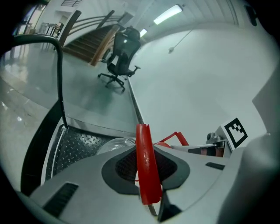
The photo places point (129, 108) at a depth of 112.4cm.
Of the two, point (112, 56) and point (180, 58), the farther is point (112, 56).
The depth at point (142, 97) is 118.7cm.
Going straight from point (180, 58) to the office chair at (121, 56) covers 93.1cm.
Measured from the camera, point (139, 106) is 114.9cm away.
